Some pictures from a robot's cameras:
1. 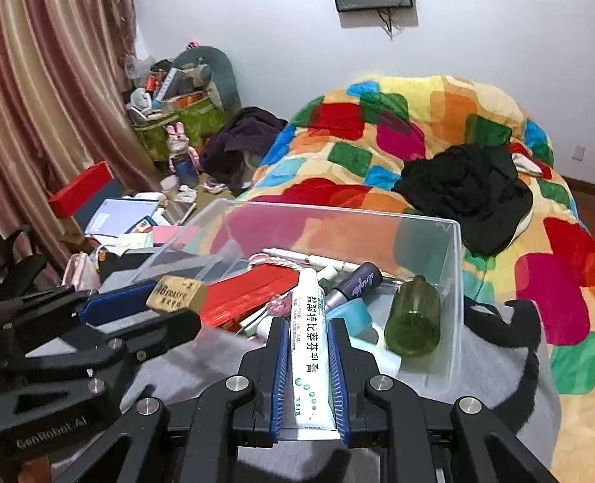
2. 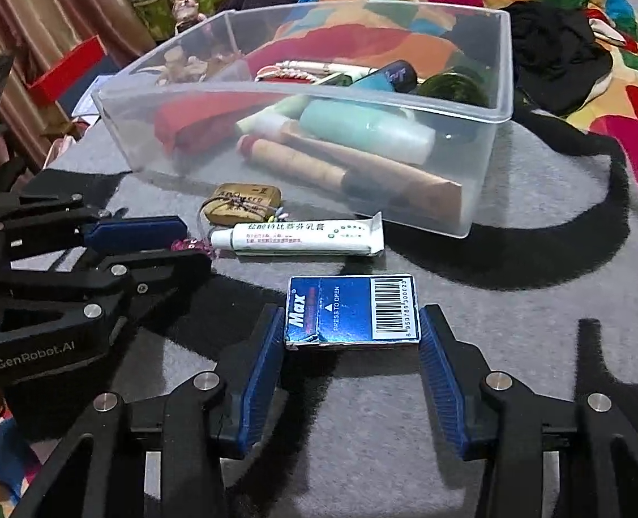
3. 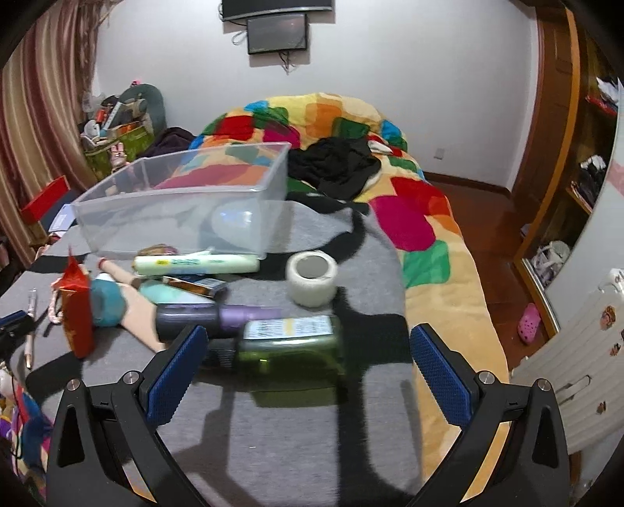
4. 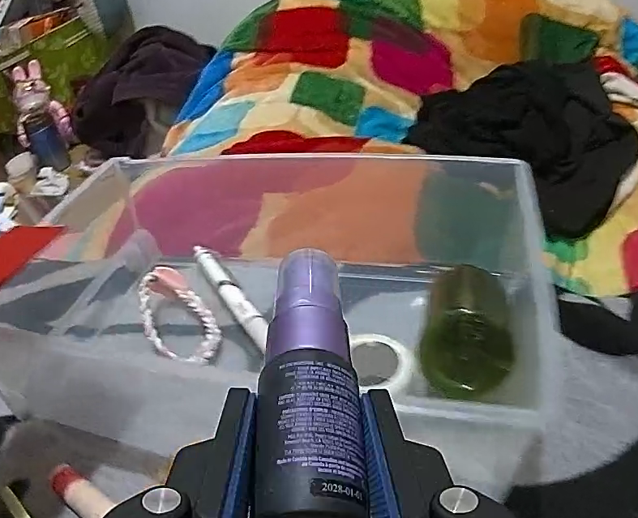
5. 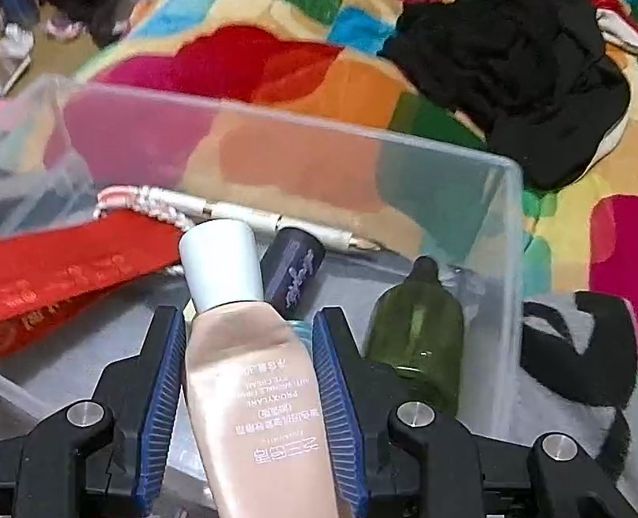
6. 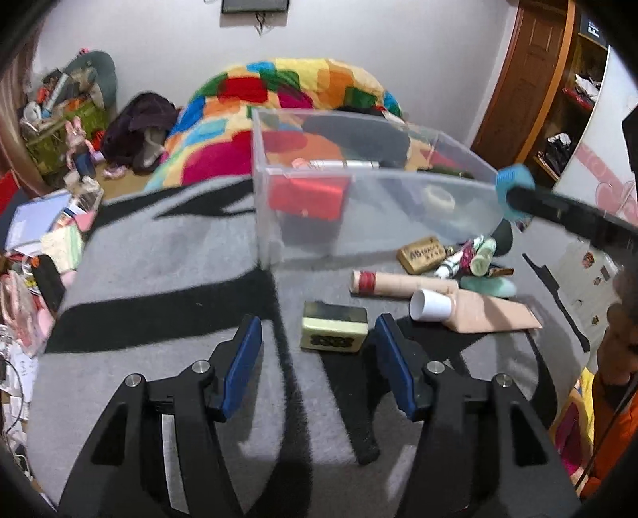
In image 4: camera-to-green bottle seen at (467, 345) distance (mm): 193
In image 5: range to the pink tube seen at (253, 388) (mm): 108
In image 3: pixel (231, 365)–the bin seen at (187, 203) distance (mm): 137
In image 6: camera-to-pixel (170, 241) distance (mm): 167
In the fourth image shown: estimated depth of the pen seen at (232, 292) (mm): 281
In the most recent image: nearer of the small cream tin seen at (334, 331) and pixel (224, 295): small cream tin seen at (334, 331)
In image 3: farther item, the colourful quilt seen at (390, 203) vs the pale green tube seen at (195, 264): colourful quilt
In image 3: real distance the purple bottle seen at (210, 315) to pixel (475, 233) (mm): 1603
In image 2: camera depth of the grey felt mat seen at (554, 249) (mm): 144
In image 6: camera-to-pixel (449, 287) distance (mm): 162
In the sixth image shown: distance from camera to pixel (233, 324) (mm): 136
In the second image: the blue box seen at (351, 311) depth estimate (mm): 121
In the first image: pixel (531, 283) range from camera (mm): 344
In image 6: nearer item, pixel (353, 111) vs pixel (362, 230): pixel (362, 230)
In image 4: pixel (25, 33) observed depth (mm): 1377
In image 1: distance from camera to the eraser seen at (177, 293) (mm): 153
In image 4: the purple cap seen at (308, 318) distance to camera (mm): 128
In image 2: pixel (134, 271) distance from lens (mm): 138
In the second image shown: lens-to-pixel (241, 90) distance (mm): 138
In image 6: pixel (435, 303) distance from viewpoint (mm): 142
